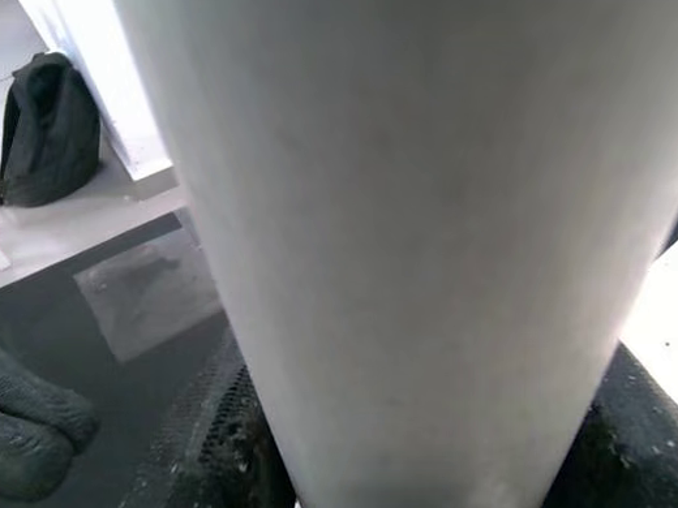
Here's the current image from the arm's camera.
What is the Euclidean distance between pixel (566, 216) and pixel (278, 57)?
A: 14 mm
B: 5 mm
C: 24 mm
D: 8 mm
C
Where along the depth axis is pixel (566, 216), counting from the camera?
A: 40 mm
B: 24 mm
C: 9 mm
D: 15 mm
A
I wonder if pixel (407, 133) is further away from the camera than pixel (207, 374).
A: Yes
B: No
B
